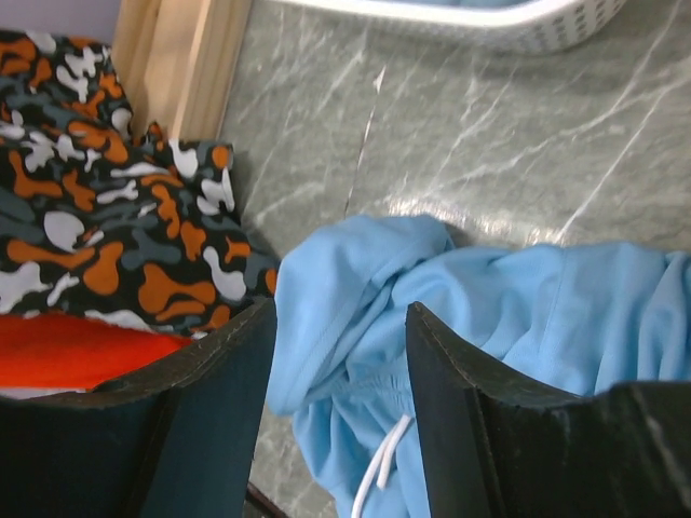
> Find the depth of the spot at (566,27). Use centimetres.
I'd say 25.6 centimetres.
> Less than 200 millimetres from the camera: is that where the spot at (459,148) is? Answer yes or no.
no
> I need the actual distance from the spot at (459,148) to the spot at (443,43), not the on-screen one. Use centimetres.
Just about 9.4 centimetres.
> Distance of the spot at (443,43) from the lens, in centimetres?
I'd say 35.2 centimetres.
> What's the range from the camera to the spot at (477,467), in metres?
It's 0.061 metres away.
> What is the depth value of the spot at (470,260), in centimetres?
Close to 28.3 centimetres.
